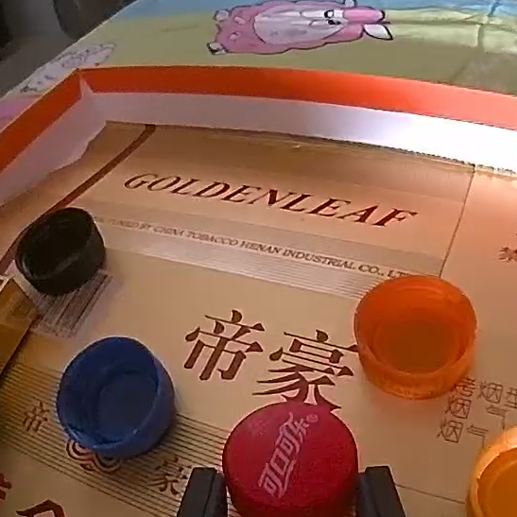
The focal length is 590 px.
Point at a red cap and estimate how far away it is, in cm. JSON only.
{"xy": [287, 461], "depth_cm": 12.1}
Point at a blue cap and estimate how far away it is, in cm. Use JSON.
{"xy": [114, 402], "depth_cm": 14.8}
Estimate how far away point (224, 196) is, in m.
0.210
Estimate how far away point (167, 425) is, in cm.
14.5
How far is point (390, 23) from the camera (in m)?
0.318
